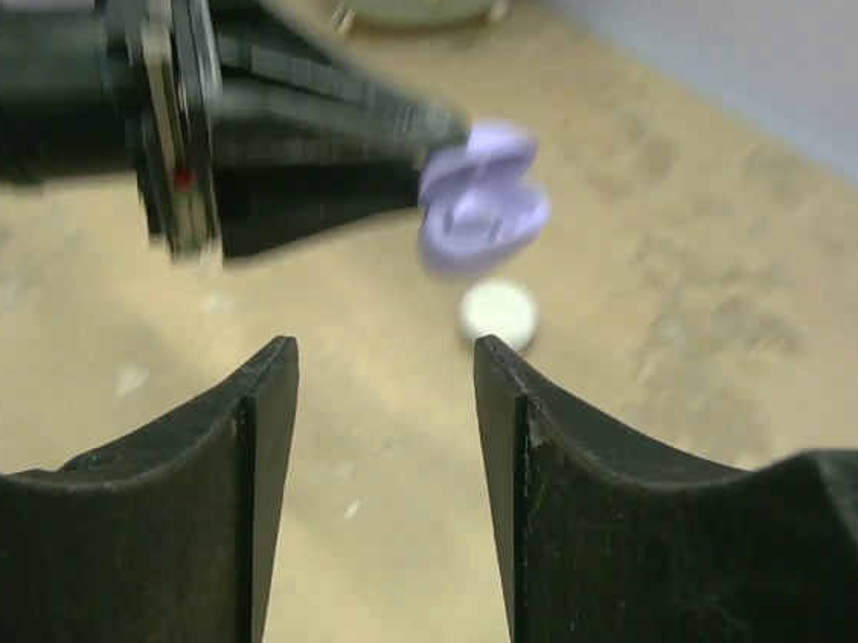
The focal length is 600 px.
**Question:** How far should you strafe to line up with the lilac round case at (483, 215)? Give it in centimetres. Roughly is fine. Tell me briefly.
**Answer:** Estimate: 3 cm to the right.

**Question:** I need the approach-axis distance from the fingertips to the lilac round case. Give it in centimetres. Roughly is fine. Tell me briefly.
**Answer:** Roughly 6 cm.

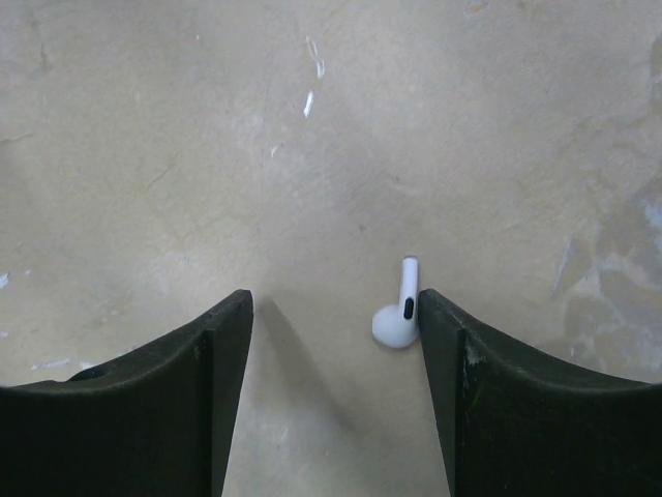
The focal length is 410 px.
**Question:** How far should you strafe to line up with the white earbud? Give it in centimetres. Roughly is fine. Tell me briefly.
**Answer:** Estimate: 2 cm to the right.

